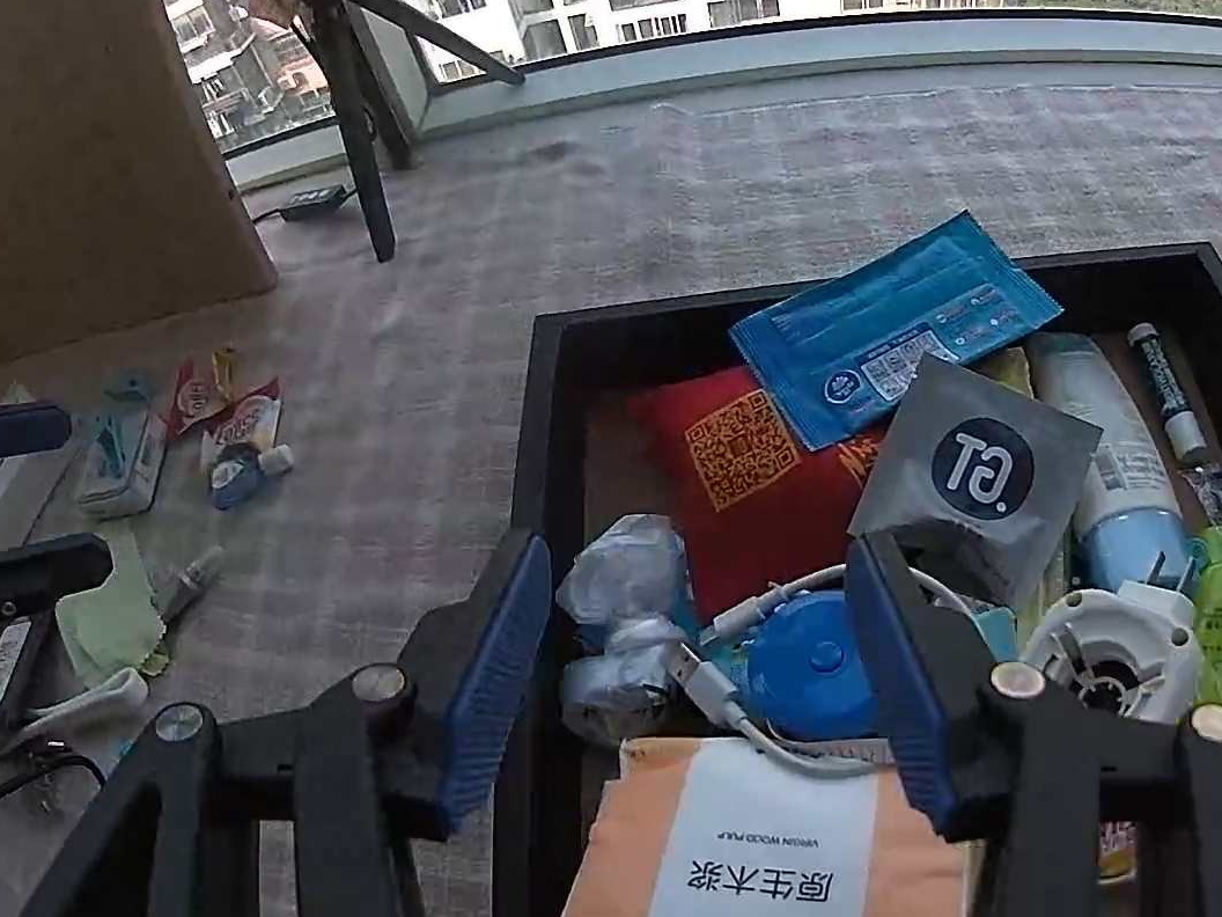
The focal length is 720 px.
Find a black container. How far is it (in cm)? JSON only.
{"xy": [593, 353], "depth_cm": 31.2}
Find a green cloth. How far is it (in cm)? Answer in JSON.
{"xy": [111, 630], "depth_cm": 28.7}
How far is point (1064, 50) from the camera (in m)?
0.450
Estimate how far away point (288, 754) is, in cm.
6.4
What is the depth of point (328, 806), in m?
0.053
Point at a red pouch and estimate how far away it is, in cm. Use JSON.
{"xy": [760, 505], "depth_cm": 24.7}
